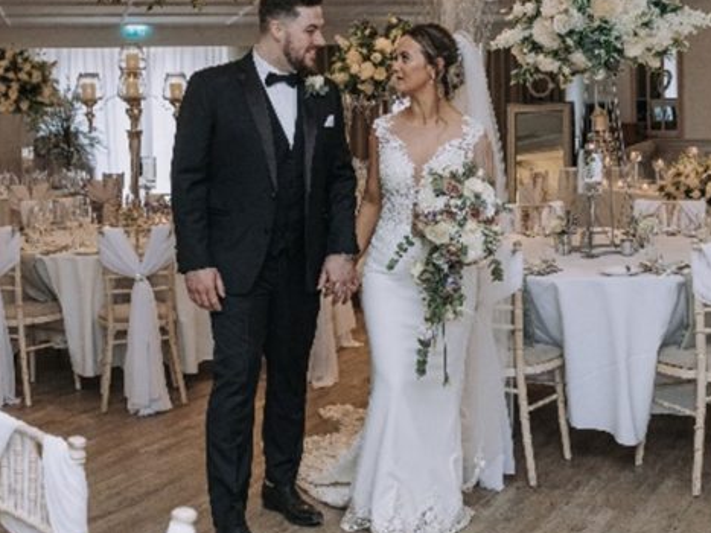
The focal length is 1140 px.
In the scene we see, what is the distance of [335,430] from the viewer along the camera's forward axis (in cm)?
575

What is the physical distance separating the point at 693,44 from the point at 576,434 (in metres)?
9.29

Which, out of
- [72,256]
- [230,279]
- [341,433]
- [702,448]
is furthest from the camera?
[72,256]

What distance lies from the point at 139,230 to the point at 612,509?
3.68 m

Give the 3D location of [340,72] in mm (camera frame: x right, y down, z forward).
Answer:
(-72, -931, 5399)

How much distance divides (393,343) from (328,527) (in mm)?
805

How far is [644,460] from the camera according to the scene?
5.15 meters

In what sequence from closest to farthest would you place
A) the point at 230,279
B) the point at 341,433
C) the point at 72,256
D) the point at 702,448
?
the point at 230,279
the point at 702,448
the point at 341,433
the point at 72,256

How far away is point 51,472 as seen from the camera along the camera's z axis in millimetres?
1998

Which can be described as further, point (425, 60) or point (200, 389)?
point (200, 389)

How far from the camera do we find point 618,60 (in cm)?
489

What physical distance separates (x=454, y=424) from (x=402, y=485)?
296mm

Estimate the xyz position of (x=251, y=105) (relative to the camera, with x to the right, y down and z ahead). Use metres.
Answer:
(-0.35, -0.55, 3.85)

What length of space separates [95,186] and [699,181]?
6.40m

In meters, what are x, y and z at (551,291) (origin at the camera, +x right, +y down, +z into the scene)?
(0.86, 0.11, 4.97)

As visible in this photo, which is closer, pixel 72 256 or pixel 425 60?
pixel 425 60

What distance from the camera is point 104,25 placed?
15.9 m

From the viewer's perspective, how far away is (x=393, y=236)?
13.8 feet

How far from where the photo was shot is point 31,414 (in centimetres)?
630

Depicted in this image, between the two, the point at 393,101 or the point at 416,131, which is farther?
the point at 393,101

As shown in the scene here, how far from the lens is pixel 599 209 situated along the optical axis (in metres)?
5.62

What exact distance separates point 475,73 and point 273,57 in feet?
3.46

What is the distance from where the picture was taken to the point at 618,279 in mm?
4879
